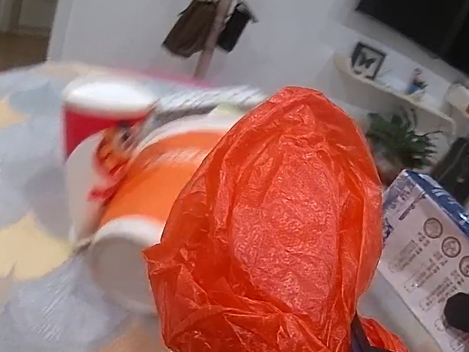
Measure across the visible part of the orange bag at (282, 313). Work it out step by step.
True size: about 5.4 cm
Edge pixels: (160, 325), (357, 307)
Apparent size = sqrt((357 - 160)^2 + (325 - 307)^2) = 198 px
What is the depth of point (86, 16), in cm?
134.9
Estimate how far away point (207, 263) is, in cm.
9.4
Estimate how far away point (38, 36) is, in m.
2.296
